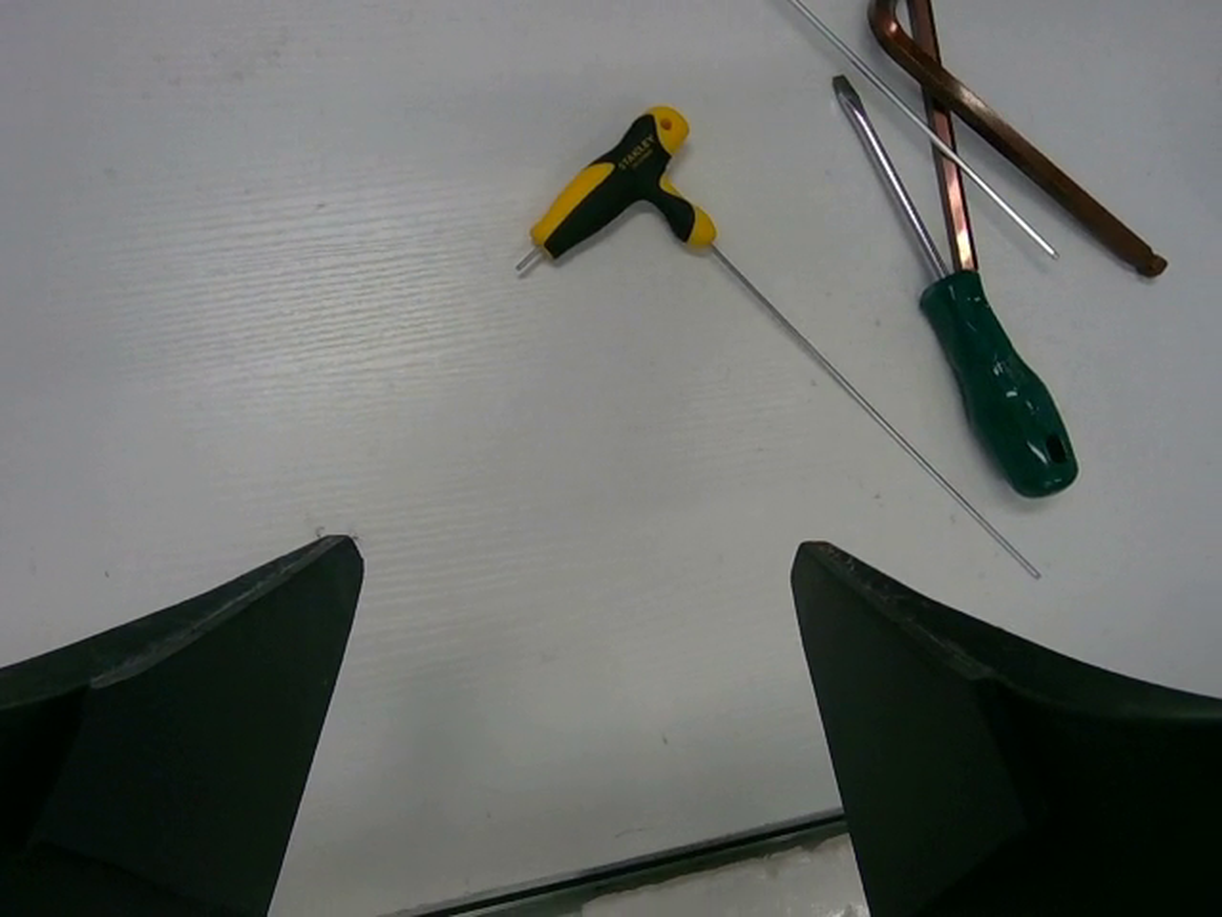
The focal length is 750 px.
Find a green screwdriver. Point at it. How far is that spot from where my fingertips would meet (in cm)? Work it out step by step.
Where the fingertips would meet: at (575, 556), depth ≈ 14.9 cm
Green screwdriver: at (1016, 421), depth ≈ 29.3 cm
Ahead = object depth − fingertip depth = 29.3 − 14.9 = 14.4 cm
Right of the fingertips ≈ 16.9 cm
Down from the fingertips ≈ -3.7 cm
Straight-line distance = √(ahead² + right² + down²) = √(14.4² + 16.9² + (-3.7)²) = 22.5 cm
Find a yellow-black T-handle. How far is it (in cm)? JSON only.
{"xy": [625, 176], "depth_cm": 28.6}
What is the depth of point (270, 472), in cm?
27.5
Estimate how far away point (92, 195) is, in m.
0.272
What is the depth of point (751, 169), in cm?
30.9
